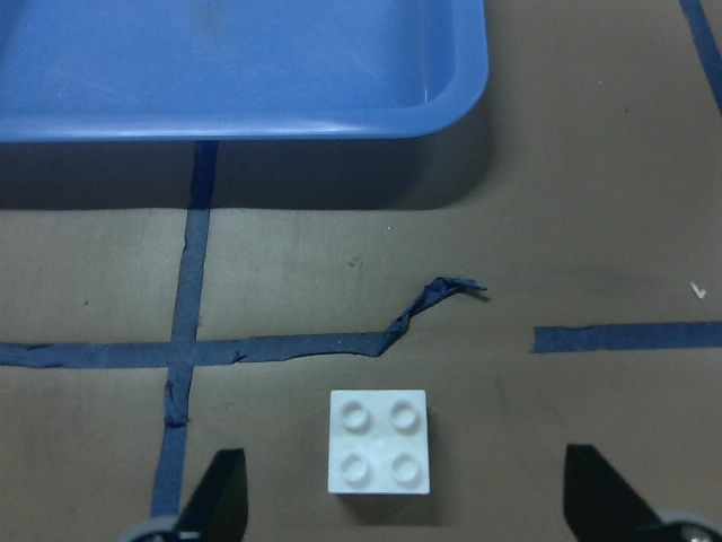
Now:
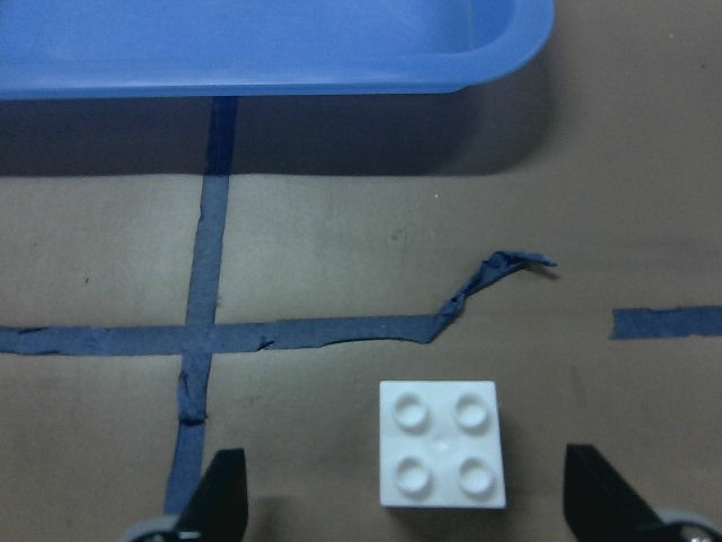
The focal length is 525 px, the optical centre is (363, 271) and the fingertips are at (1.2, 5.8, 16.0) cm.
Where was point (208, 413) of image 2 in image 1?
[189, 417]
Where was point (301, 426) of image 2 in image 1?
[268, 427]
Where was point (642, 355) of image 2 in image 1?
[557, 366]
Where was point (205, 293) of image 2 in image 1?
[188, 313]
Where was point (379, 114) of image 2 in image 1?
[342, 153]
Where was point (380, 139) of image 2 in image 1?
[342, 176]
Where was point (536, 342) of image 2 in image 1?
[468, 355]
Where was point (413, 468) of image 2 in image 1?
[356, 462]
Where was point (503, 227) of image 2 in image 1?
[445, 256]
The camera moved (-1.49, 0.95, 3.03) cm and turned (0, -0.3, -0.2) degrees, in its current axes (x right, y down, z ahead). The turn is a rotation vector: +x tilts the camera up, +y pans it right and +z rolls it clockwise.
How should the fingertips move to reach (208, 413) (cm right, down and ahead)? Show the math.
Same point in image 1: (189, 417)
Lens distortion: small
With the camera's turn undone = (189, 417) rotated by (0, 0.3, 0.2) degrees = (192, 416)
Disparity in x = 192 - 208 = -16 px
Pixels from centre = 192 - 363 = -171 px
Depth = (focal length * move right - pixels from centre * move ahead) / disparity = (525 * (-1.49) - (-171) * 3.03) / (-16) = (-782.25 - (-518.13)) / (-16) = -264.12 / (-16) = 16.5 cm
Right of the camera = (x - centre x) * depth / focal length = (208 - 363) * 16.5 / 525 = -4.9 cm
Down from the camera = (y - centre y) * depth / focal length = (413 - 271) * 16.5 / 525 = 4.5 cm
Offset = (right, down, depth) - fingertips = (-4.9, 4.5, 16.5) - (1.2, 5.8, 16.0) = (-6.1, -1.3, 0.5) cm
Between the fingers? no
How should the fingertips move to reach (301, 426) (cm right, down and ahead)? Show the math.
Same point in image 1: (268, 427)
Lens distortion: small
With the camera's turn undone = (268, 427) rotated by (0, 0.3, 0.2) degrees = (270, 427)
Disparity in x = 270 - 301 = -31 px
Pixels from centre = 270 - 363 = -93 px
Depth = (focal length * move right - pixels from centre * move ahead) / disparity = (525 * (-1.49) - (-93) * 3.03) / (-31) = (-782.25 - (-281.79)) / (-31) = -500.46 / (-31) = 16.1 cm
Right of the camera = (x - centre x) * depth / focal length = (301 - 363) * 16.1 / 525 = -1.9 cm
Down from the camera = (y - centre y) * depth / focal length = (426 - 271) * 16.1 / 525 = 4.8 cm
Offset = (right, down, depth) - fingertips = (-1.9, 4.8, 16.1) - (1.2, 5.8, 16.0) = (-3.1, -1.0, 0.1) cm
Between the fingers? maybe
